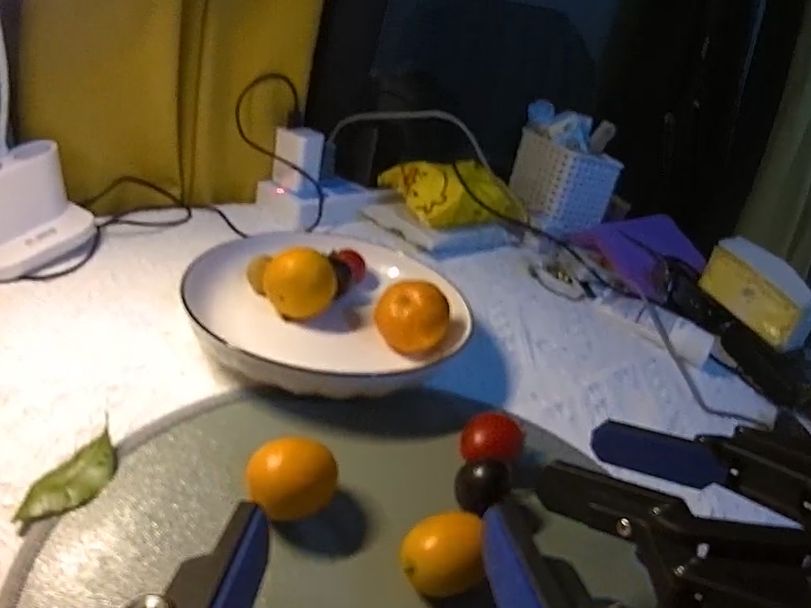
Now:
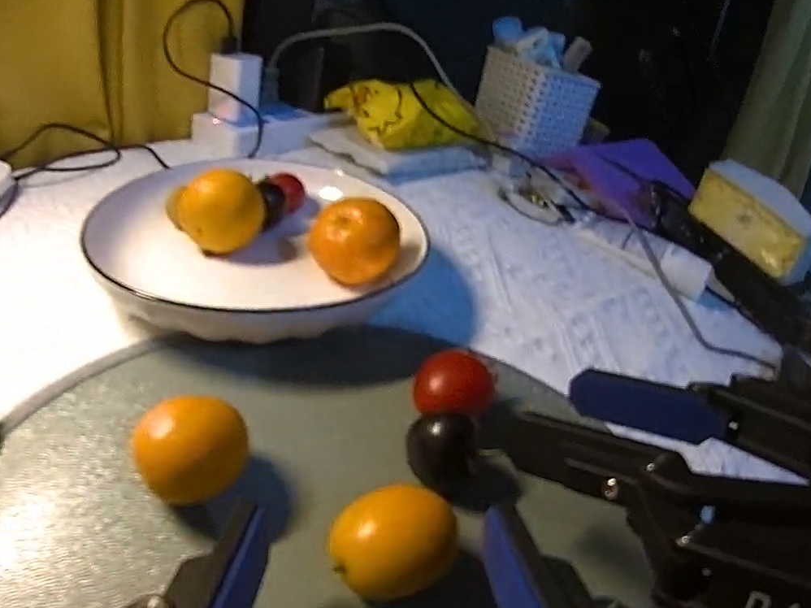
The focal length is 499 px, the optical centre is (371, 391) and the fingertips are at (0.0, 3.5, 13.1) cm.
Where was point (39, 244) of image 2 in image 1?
[129, 292]
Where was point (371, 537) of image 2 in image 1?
[433, 547]
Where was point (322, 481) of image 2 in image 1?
[390, 509]
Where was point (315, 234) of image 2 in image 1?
[380, 309]
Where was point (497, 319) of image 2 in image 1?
[525, 385]
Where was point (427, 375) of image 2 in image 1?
[472, 430]
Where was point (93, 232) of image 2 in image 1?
[190, 289]
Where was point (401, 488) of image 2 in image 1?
[454, 514]
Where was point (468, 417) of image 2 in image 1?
[504, 464]
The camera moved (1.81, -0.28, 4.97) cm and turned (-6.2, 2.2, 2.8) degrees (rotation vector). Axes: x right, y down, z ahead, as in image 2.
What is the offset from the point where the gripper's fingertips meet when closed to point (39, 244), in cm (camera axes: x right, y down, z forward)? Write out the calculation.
Match in image 1: (129, 292)
Lens distortion: too large to triangulate
Depth ≈ 24.2 cm
Right of the camera ≈ -20.1 cm
Down from the camera ≈ -8.9 cm
Offset = (right, down, depth) - fingertips = (-20.1, -8.9, 24.2) - (0.0, 3.5, 13.1) = (-20.1, -12.4, 11.1) cm
Between the fingers? no
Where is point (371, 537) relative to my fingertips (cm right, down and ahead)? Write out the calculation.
Match in image 1: (433, 547)
Lens distortion: small
Corrected for the turn = (433, 547) rotated by (6.2, -2.2, -2.8) degrees = (418, 486)
Parallax in y = 486 - 537 = -51 px
Pixels from centre = 486 - 391 = 95 px
Depth = (focal length · move down - pixels from centre · move ahead) / parallax = (499 · (-0.28) - 95 · 4.97) / (-51) = (-139.72 - 472.15) / (-51) = -611.87 / (-51) = 12.0 cm
Right of the camera = (x - centre x) · depth / focal length = (371 - 371) · 12.0 / 499 = 0.0 cm
Down from the camera = (y - centre y) · depth / focal length = (537 - 391) · 12.0 / 499 = 3.5 cm
Offset = (right, down, depth) - fingertips = (0.0, 3.5, 12.0) - (0.0, 3.5, 13.1) = (0.0, 0.0, -1.1) cm
Between the fingers? yes
